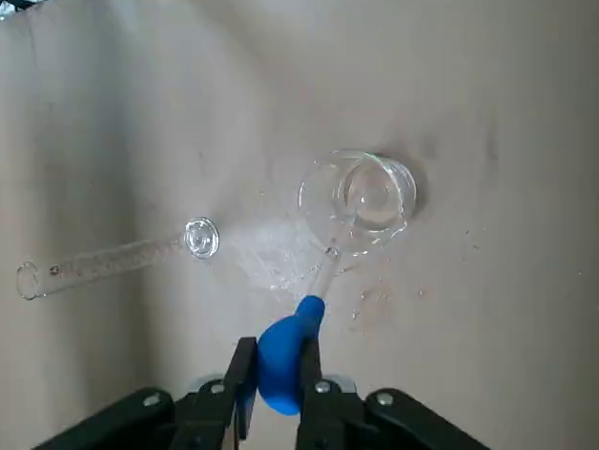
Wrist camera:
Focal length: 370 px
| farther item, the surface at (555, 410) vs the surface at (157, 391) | The surface at (555, 410). |
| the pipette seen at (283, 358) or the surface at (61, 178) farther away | The surface at (61, 178). |
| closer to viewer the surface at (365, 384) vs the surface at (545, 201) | The surface at (545, 201). |
